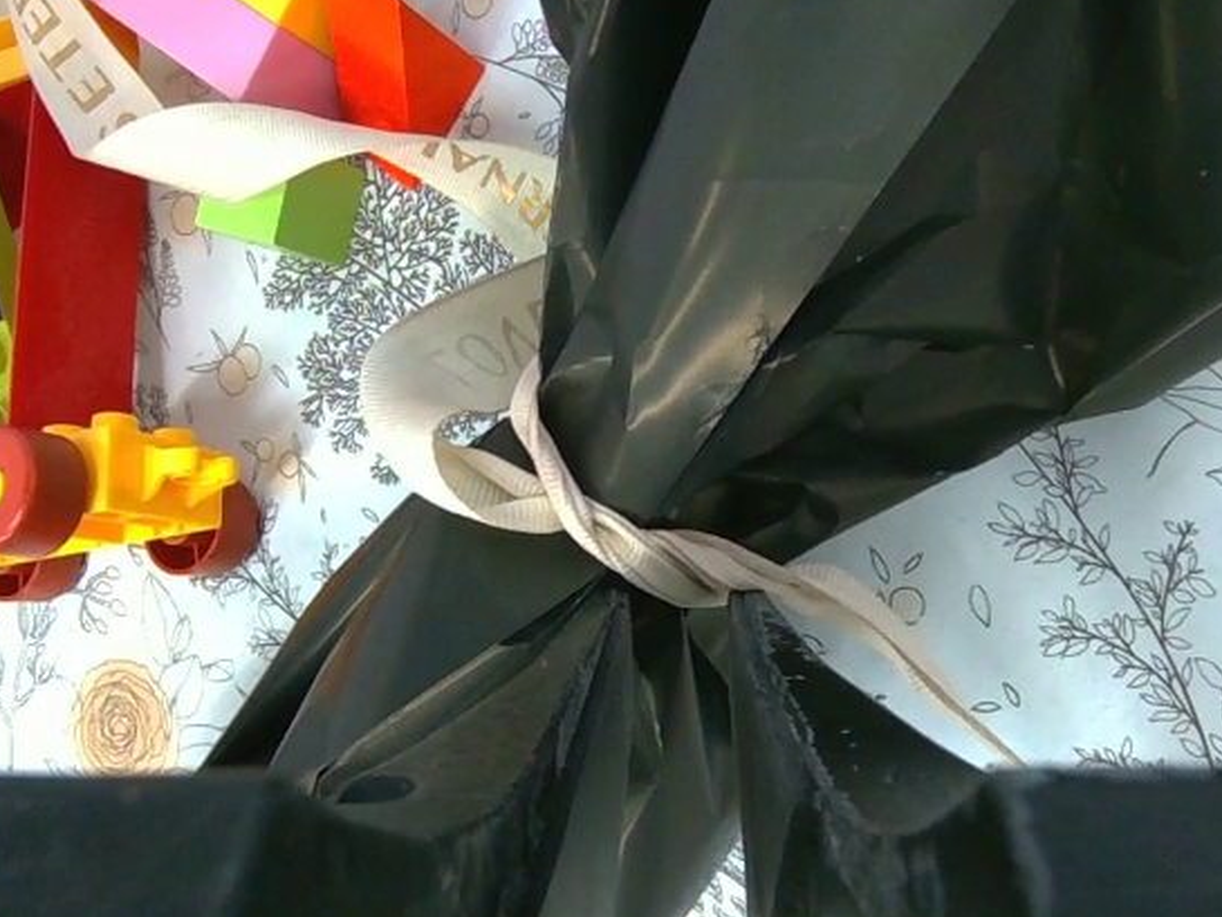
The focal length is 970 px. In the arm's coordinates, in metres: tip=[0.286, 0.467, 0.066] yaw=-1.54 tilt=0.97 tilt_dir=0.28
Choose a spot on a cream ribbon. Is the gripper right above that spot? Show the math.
Cream ribbon: at (454, 359)
Going straight down, the gripper lands at: (678, 607)
Offset right in the picture: about -0.040 m
Offset up in the picture: about 0.041 m
Picture right, in the arm's axes = (cos(yaw), sin(yaw)) = (cos(-1.54), sin(-1.54)) = (0.031, -1.000)
Picture up, in the arm's axes = (-sin(yaw), cos(yaw)) = (1.000, 0.031)
Move = offset right * picture right + offset up * picture up = -0.040 * (0.031, -1.000) + 0.041 * (1.000, 0.031) = (0.040, 0.041) m
Goal = tip + move = (0.286, 0.467) + (0.040, 0.041) = (0.326, 0.508) m
Length of the move = sqrt(0.040^2 + 0.041^2) = 0.057 m
Lined up (within 0.02 m)? 0.057 >= 0.02, so no
